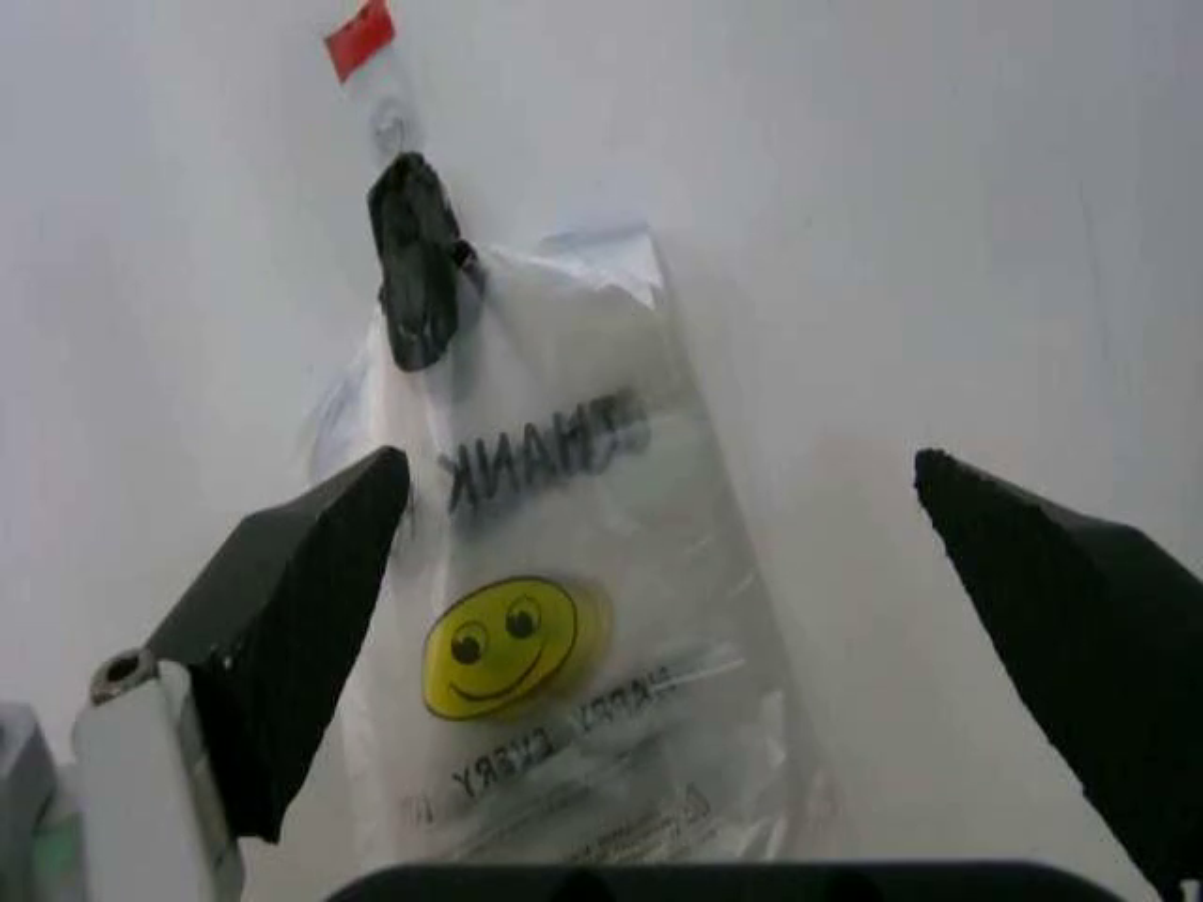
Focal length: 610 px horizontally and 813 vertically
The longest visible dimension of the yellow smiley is 12.0 cm.
